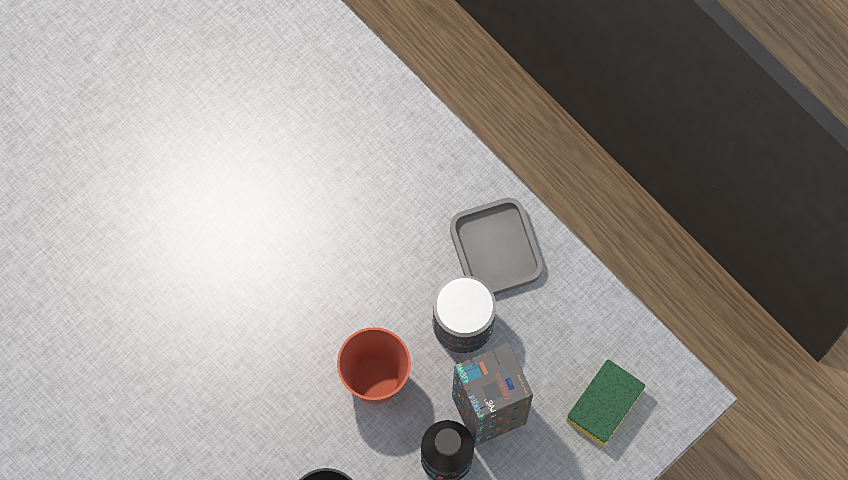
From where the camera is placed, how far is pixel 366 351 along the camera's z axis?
3.351 meters

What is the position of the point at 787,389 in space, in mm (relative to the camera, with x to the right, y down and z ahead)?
(534, 220, 4107)

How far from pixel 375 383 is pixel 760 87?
0.586 metres

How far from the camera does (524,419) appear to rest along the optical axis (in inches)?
130.68

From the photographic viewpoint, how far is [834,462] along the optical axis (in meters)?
4.082

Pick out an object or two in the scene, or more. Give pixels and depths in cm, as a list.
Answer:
- cup (373,364): 337.3 cm
- bottle (447,450): 322.7 cm

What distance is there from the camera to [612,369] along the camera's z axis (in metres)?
3.340

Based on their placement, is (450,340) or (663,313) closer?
(450,340)

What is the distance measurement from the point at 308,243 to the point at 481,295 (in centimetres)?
25.1

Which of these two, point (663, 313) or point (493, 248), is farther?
point (663, 313)

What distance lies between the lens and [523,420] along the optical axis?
3.324 m

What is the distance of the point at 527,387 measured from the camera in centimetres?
316.5

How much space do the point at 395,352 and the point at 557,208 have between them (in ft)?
2.930

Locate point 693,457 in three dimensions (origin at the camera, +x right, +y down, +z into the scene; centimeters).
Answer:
(39.4, 31.8, 408.3)

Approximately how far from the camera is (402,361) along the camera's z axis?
331.3 centimetres

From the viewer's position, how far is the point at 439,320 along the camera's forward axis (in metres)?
3.280

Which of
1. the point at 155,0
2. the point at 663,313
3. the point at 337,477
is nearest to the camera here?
the point at 337,477

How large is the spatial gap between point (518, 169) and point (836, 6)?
54.8cm
